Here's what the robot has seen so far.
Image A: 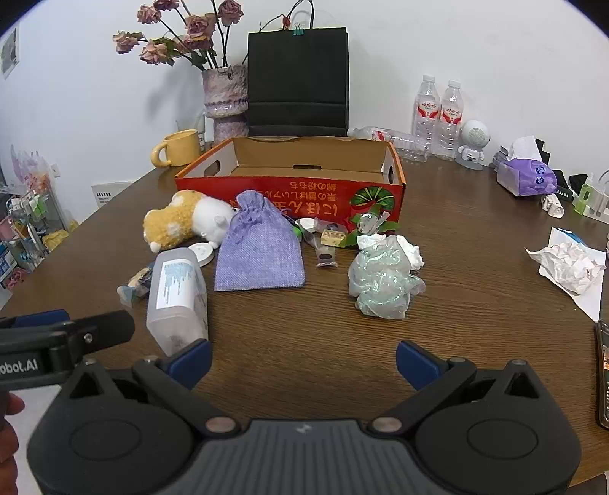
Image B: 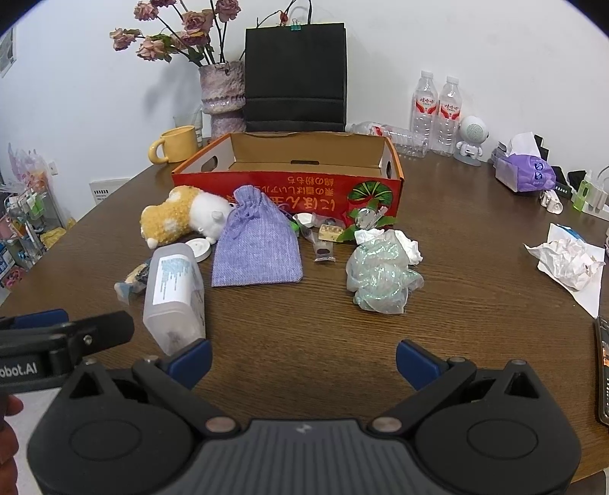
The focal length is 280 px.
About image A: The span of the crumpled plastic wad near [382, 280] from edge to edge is 5.9 cm.
